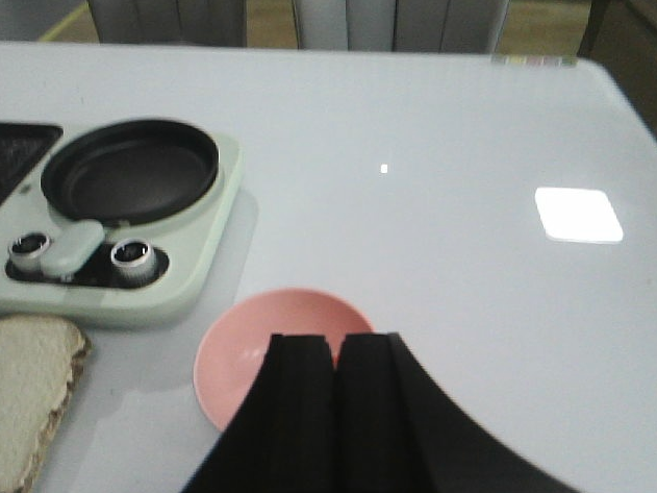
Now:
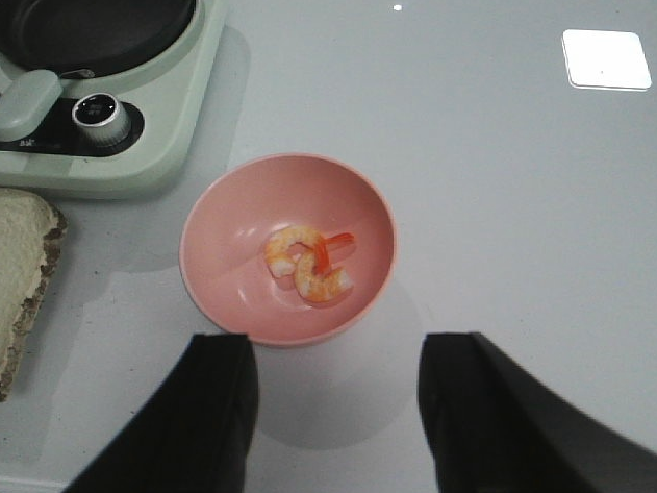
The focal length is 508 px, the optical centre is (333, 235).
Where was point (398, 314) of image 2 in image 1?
hidden
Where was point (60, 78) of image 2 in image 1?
[104, 227]
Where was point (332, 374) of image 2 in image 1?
hidden
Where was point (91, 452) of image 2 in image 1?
out of view
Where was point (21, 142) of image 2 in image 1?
[62, 277]
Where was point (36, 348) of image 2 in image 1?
[52, 462]
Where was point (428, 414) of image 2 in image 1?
on the gripper
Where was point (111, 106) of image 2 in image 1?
[144, 250]
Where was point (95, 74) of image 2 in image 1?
[131, 224]
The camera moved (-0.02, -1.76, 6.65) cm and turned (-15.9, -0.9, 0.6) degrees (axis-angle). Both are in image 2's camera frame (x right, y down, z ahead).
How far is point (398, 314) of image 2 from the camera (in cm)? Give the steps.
Same point in image 1: hidden, so can't triangulate
Depth ≈ 35.2 cm
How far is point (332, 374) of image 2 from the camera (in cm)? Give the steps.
Same point in image 1: hidden, so can't triangulate
Depth ≈ 33.2 cm
